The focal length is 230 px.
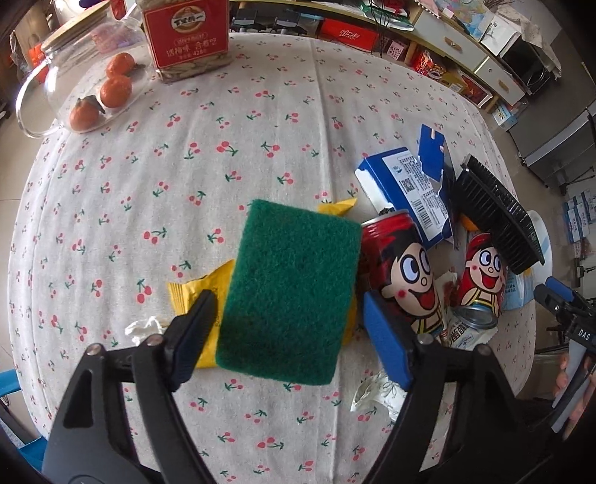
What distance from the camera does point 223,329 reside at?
0.10 m

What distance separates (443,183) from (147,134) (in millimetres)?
256

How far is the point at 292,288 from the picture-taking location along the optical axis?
0.10 metres

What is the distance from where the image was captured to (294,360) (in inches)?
3.78

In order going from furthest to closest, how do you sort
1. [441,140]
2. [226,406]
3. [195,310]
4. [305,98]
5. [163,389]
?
[305,98] > [441,140] > [226,406] > [195,310] > [163,389]

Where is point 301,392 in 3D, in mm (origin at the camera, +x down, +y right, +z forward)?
(111, 9, 132)

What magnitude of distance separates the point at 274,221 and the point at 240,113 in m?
0.14

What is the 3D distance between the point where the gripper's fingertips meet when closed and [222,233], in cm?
6.3

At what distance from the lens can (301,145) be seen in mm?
185

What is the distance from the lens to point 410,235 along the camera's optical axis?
0.415ft

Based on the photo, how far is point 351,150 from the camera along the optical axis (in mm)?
197

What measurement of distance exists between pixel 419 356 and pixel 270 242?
0.08m

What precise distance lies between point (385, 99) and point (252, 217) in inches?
9.78

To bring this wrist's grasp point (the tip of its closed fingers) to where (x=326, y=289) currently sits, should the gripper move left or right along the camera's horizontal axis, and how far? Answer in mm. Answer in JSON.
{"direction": "right", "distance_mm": 18}

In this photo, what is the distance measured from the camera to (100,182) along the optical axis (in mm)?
149

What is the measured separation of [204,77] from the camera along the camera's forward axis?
19.6 cm

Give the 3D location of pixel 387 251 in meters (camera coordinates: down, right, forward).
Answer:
(0.010, 0.058, 0.126)

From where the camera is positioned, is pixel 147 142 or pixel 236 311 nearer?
pixel 236 311

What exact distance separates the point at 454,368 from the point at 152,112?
0.933 ft

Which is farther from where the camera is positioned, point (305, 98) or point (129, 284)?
point (305, 98)

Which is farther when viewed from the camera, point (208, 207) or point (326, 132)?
point (326, 132)

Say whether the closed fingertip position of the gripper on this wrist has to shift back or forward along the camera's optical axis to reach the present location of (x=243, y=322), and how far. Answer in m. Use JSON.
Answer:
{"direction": "back", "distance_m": 0.032}

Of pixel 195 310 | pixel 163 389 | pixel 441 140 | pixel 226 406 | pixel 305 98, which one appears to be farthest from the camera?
pixel 305 98

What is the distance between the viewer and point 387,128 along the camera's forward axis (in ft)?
0.71

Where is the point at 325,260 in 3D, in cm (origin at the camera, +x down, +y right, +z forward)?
(1.2, 1.8, 10.8)

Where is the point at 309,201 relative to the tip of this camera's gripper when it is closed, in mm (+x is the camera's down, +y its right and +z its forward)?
(-59, 16, 41)

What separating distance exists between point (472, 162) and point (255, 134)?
23.3 cm
